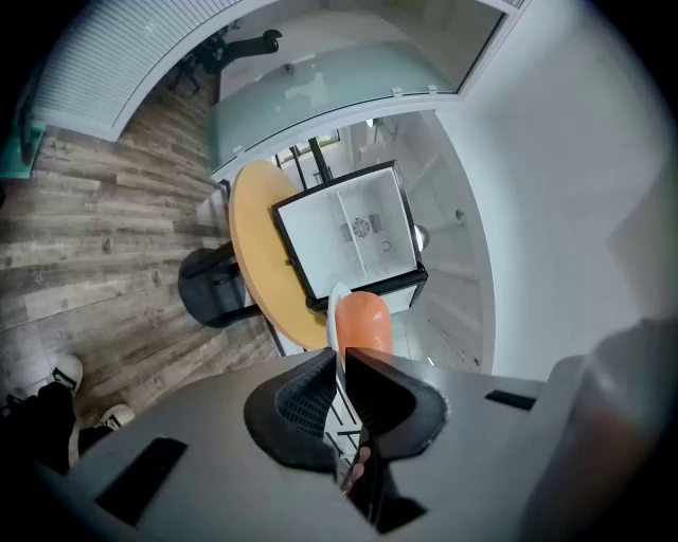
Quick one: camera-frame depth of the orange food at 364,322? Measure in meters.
The orange food at 364,322 sits about 0.117 m away.

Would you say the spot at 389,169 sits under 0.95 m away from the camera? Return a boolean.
true

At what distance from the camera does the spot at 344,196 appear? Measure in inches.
28.0 in, roughly.

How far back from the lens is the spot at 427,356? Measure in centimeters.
The depth is 473.5 cm.

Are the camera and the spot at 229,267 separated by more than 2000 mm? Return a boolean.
false

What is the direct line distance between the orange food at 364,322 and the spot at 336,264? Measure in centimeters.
Around 71.8 cm, point to point.

